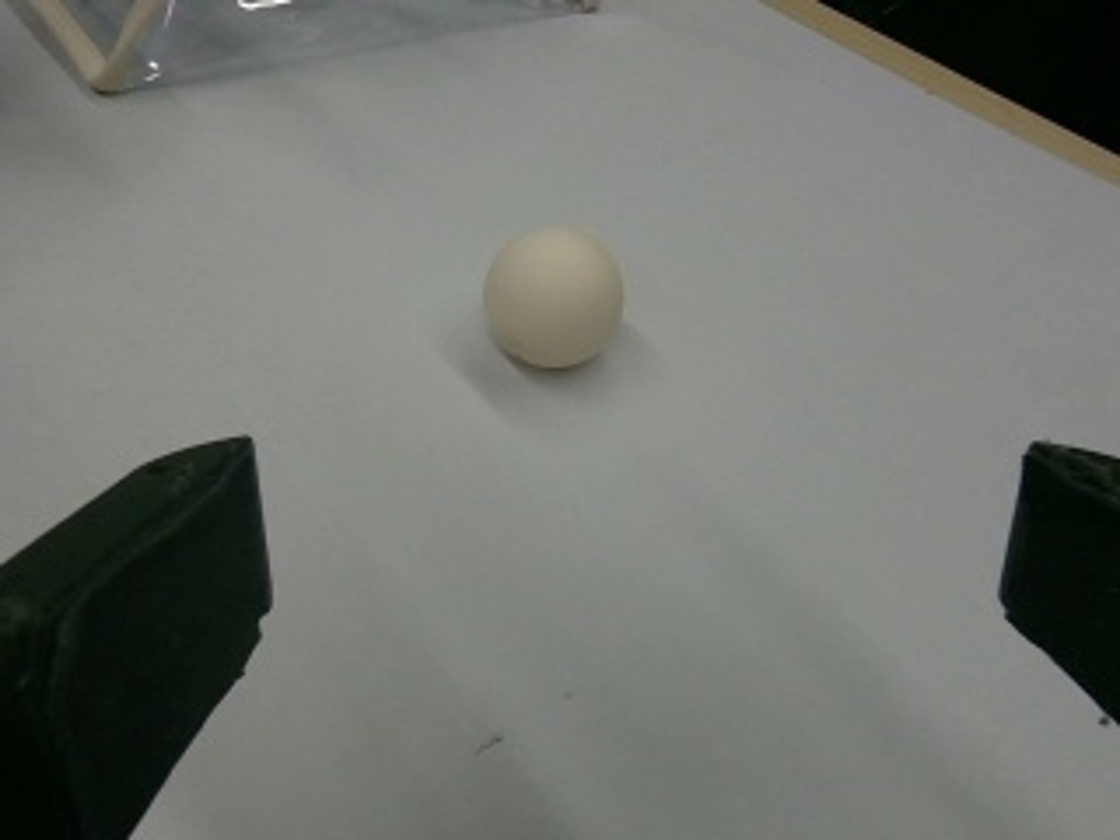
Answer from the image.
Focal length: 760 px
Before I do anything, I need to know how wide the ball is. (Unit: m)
0.038
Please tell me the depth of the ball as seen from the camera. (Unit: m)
0.201
